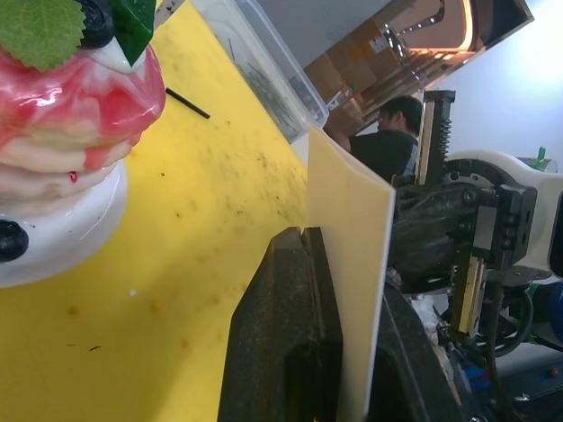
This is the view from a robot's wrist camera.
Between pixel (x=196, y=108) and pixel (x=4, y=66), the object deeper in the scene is pixel (x=196, y=108).
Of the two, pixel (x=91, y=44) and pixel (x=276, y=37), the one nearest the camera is pixel (x=91, y=44).
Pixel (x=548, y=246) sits 6.1 inches from the camera.
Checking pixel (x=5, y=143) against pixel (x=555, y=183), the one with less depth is pixel (x=5, y=143).
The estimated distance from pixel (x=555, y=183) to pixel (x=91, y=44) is 7.1 inches.
